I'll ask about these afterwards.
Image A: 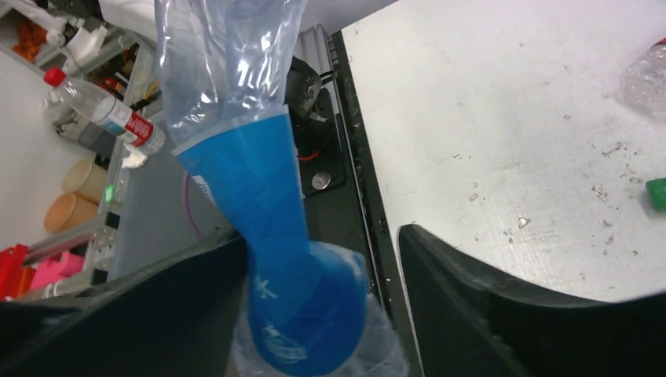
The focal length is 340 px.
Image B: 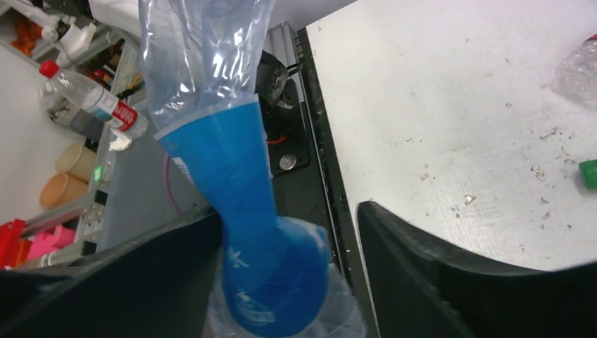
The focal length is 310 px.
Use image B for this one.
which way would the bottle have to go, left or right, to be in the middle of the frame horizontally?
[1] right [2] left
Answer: [1]
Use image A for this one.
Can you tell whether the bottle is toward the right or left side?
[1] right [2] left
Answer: [2]
